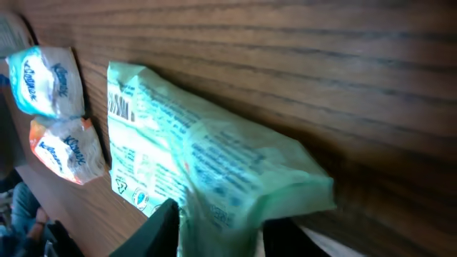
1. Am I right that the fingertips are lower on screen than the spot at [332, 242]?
No.
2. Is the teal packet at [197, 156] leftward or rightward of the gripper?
Pretty sure it's left.
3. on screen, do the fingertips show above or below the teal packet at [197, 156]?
The fingertips appear below the teal packet at [197, 156] in the 2D image.
